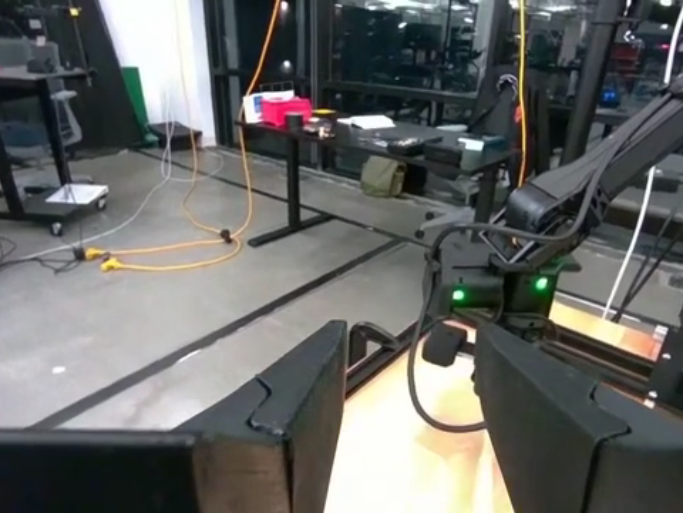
**How far is the spot at pixel (356, 213) from me, looking through this camera (m)? Digits only.**
3.71

**what depth is the spot at pixel (406, 47) at
In m, please. Digits only.**
3.75

**Find the depth of the spot at pixel (534, 22). In m, please. Digits only.**
3.23

**The spot at pixel (404, 365) — depth (m)? Digits only.**
0.65

**Is the spot at pixel (118, 252) less than 6.2 metres away from where the picture was taken? True or false?**
true

**What distance separates the spot at pixel (534, 22) from the spot at pixel (256, 106) (m)? Digits only.**
2.11

